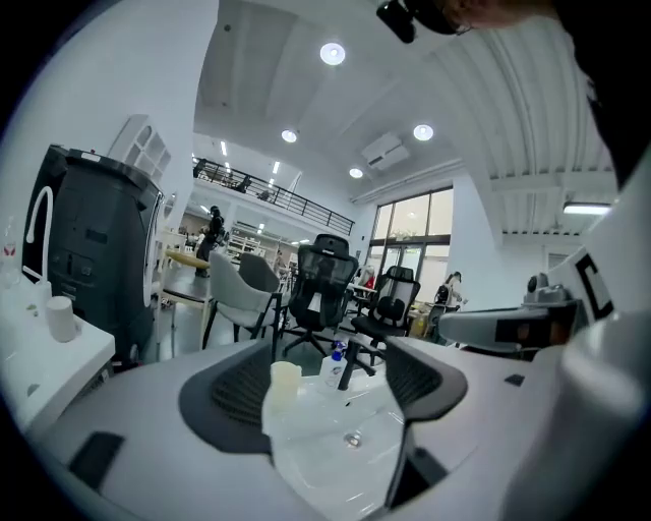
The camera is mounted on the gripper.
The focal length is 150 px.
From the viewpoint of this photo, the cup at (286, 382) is 0.30 metres away.
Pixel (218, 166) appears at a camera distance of 4.54 metres.
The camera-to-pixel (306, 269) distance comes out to 1.31 metres.
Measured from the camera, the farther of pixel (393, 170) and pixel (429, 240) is pixel (393, 170).
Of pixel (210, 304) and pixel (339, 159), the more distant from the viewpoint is pixel (339, 159).
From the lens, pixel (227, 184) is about 4.89 metres away.
